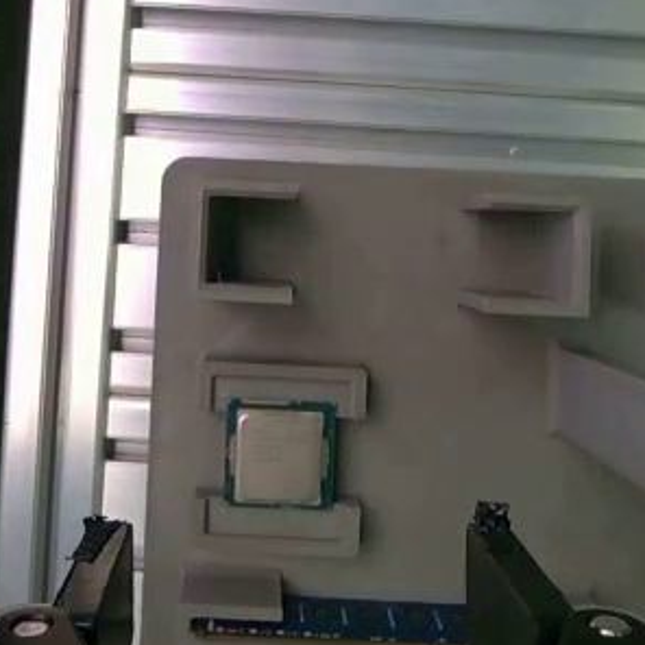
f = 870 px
- Does the part of the grey fixture plate near [423, 380] fall inside the right half of the frame? Return JSON.
- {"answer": "yes"}
- If this photo were printed on thin paper and viewed from the back against a light, which side would the grey fixture plate near [423, 380] be on, right or left? Return JSON.
- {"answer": "left"}
